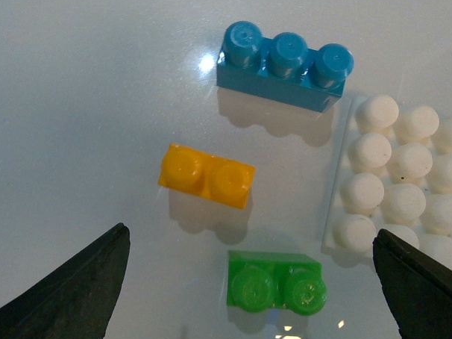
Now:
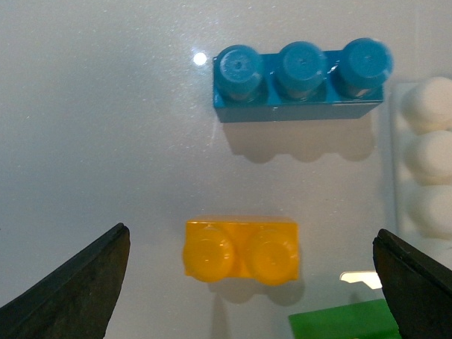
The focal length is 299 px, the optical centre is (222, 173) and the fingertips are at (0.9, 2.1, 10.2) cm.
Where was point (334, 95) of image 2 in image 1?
[308, 81]
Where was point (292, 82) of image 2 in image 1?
[279, 58]
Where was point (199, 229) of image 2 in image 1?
[180, 149]
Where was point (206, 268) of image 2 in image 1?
[177, 173]
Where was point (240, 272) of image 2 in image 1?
[202, 191]
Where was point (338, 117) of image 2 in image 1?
[307, 106]
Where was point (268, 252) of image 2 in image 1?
[227, 173]
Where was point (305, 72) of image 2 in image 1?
[291, 53]
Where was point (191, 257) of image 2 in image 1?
[168, 162]
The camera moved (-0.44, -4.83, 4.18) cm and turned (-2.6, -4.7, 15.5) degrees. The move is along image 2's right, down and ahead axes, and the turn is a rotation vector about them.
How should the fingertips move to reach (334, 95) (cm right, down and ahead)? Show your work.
Same point in image 1: (308, 81)
Lens distortion: small
Corrected for the turn = (308, 81) rotated by (2.6, 4.7, -15.5) degrees = (306, 40)
Disparity in y = 40 − 95 = -55 px
Pixels from centre = 40 − 173 = -133 px
Depth = (focal length × move down − pixels from centre × move ahead) / disparity = (299 × (-4.83) − (-133) × 4.18) / (-55) = (-1444.17 − (-555.94)) / (-55) = -888.23 / (-55) = 16.1 cm
Right of the camera = (x − centre x) × depth / focal length = (334 − 222) × 16.1 / 299 = 6.0 cm
Down from the camera = (y − centre y) × depth / focal length = (95 − 173) × 16.1 / 299 = -4.2 cm
Offset = (right, down, depth) − fingertips = (6.0, -4.2, 16.1) − (0.9, 2.1, 10.2) = (5.1, -6.3, 5.9) cm
Would the fingertips close on that exact spot? no
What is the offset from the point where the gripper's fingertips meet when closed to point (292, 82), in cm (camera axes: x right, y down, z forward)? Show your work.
Same point in image 1: (279, 58)
Lens distortion: small
Corrected for the turn = (279, 58) rotated by (2.6, 4.7, -15.5) degrees = (270, 26)
Disparity in y = 26 − 82 = -56 px
Pixels from centre = 26 − 173 = -147 px
Depth = (focal length × move down − pixels from centre × move ahead) / disparity = (299 × (-4.83) − (-147) × 4.18) / (-56) = (-1444.17 − (-614.46)) / (-56) = -829.71 / (-56) = 14.8 cm
Right of the camera = (x − centre x) × depth / focal length = (292 − 222) × 14.8 / 299 = 3.5 cm
Down from the camera = (y − centre y) × depth / focal length = (82 − 173) × 14.8 / 299 = -4.5 cm
Offset = (right, down, depth) − fingertips = (3.5, -4.5, 14.8) − (0.9, 2.1, 10.2) = (2.6, -6.6, 4.6) cm
Would the fingertips close on that exact spot? no
